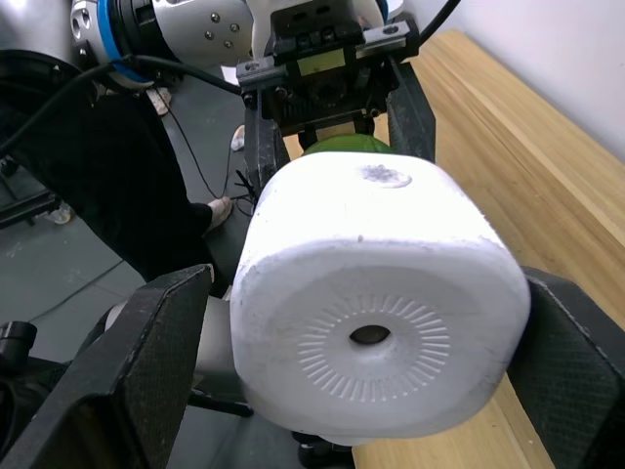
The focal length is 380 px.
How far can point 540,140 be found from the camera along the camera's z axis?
375 millimetres

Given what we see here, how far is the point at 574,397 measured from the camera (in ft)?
0.215

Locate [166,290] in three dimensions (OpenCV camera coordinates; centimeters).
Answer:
(-2.9, 1.2, 7.7)

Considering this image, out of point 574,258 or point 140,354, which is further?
point 574,258

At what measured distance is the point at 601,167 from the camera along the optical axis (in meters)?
0.337

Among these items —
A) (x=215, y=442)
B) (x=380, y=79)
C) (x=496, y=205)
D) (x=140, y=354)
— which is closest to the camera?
(x=140, y=354)

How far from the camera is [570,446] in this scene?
0.218 ft

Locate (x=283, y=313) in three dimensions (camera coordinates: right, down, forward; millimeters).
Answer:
(-5, 15, 72)

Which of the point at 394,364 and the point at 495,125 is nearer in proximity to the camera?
the point at 394,364

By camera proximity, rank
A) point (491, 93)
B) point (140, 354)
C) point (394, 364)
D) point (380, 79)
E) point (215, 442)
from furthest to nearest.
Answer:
1. point (215, 442)
2. point (491, 93)
3. point (380, 79)
4. point (394, 364)
5. point (140, 354)

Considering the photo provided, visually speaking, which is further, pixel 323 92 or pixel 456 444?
pixel 456 444

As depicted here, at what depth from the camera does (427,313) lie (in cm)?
7.4

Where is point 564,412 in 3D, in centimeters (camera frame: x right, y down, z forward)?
(4.6, 3.3, 6.8)

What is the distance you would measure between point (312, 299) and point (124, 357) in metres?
0.033

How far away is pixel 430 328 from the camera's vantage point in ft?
0.249

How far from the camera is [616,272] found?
0.908ft

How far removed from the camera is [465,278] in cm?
6.8

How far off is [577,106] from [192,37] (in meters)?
0.385

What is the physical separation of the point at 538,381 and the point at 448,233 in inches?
1.45

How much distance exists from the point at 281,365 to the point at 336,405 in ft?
0.054

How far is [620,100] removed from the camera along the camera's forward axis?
13.30 inches
